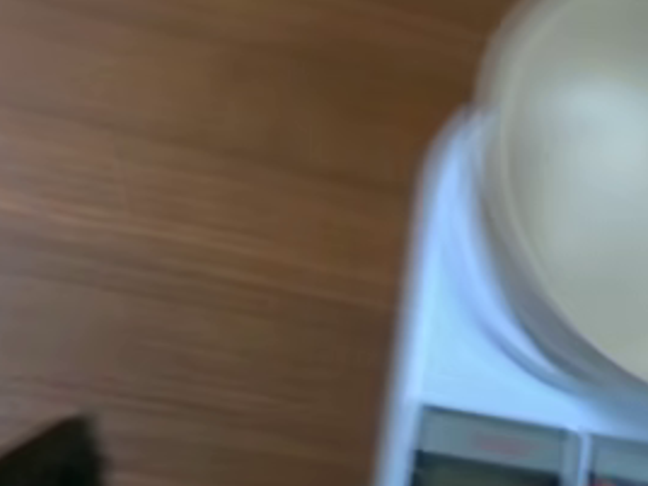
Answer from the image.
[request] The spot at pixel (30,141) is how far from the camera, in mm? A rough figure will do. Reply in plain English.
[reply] Depth: 337 mm.
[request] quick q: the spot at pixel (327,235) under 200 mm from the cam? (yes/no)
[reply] No
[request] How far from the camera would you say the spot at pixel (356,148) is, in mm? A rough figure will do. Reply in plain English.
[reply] 360 mm.
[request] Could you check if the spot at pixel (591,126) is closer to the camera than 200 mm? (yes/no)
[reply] No
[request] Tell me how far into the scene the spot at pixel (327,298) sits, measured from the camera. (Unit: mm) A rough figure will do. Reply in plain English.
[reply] The depth is 336 mm.
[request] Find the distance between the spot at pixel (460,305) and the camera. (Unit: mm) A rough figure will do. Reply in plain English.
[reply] That's 320 mm.
